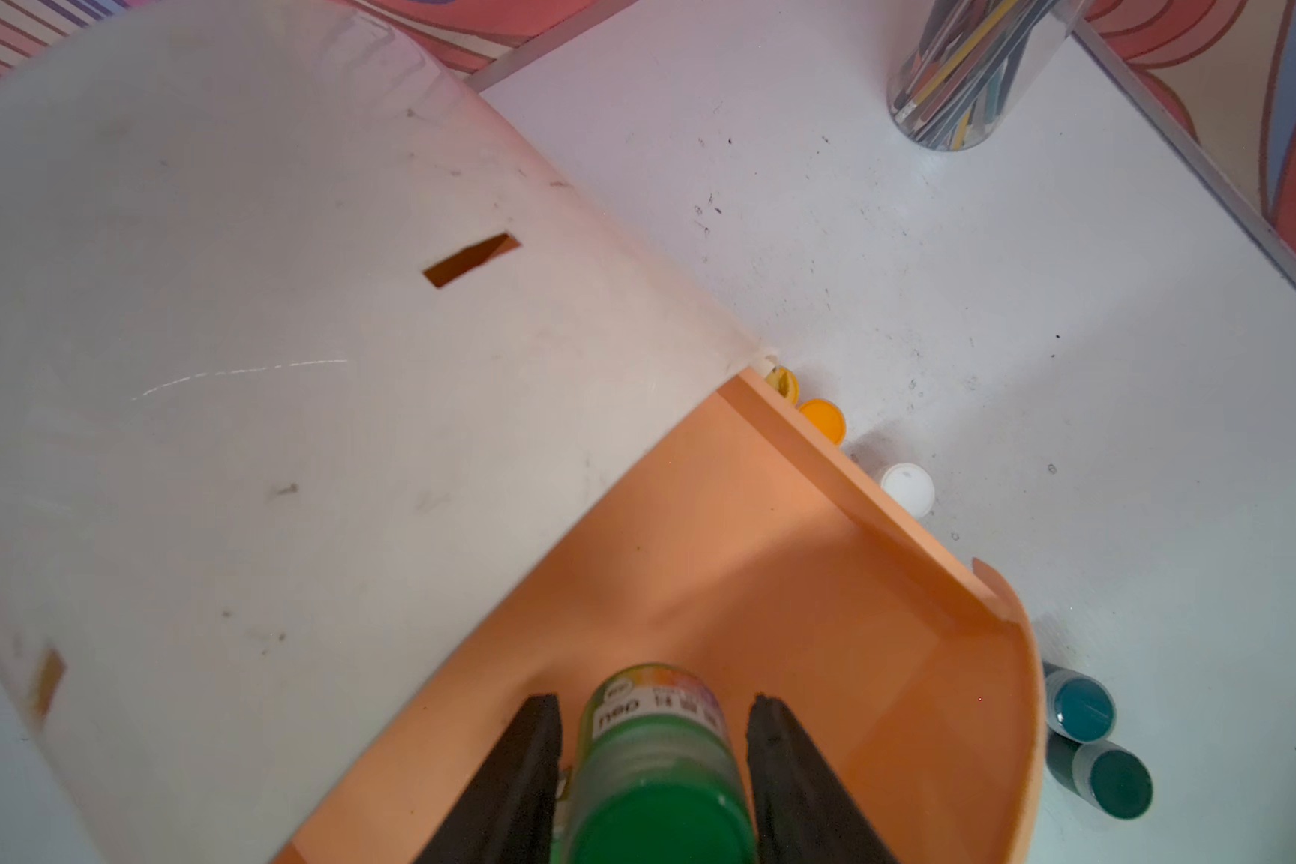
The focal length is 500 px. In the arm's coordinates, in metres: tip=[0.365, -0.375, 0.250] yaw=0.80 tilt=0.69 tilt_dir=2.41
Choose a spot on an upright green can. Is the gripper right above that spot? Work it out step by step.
Upright green can: at (658, 842)
Spot straight below the gripper: (651, 727)
Error right in the image ≈ 0.002 m
Error up in the image ≈ -0.011 m
Image right, in the arm's axes = (cos(yaw), sin(yaw)) = (cos(0.80), sin(0.80)) = (0.697, 0.717)
Image up, in the arm's axes = (-sin(yaw), cos(yaw)) = (-0.717, 0.697)
Move = error right * image right + error up * image up = 0.002 * (0.697, 0.717) + (-0.011) * (-0.717, 0.697) = (0.009, -0.006) m
New position = tip + move = (0.365, -0.375) + (0.009, -0.006) = (0.374, -0.381) m
Length of the move = sqrt(0.009^2 + (-0.006)^2) = 0.011 m
Lined up (within 0.02 m)? 0.011 < 0.02, so yes
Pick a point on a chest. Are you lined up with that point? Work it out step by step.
Chest: at (276, 349)
Spot straight below the gripper: (651, 727)
Error right in the image ≈ -0.075 m
Error up in the image ≈ 0.068 m
Image right, in the arm's axes = (cos(yaw), sin(yaw)) = (cos(0.80), sin(0.80)) = (0.697, 0.717)
Image up, in the arm's axes = (-sin(yaw), cos(yaw)) = (-0.717, 0.697)
Move = error right * image right + error up * image up = -0.075 * (0.697, 0.717) + 0.068 * (-0.717, 0.697) = (-0.101, -0.006) m
New position = tip + move = (0.365, -0.375) + (-0.101, -0.006) = (0.264, -0.381) m
Length of the move = sqrt((-0.101)^2 + (-0.006)^2) = 0.101 m
Lined up (within 0.02 m)? 0.101 >= 0.02, so no
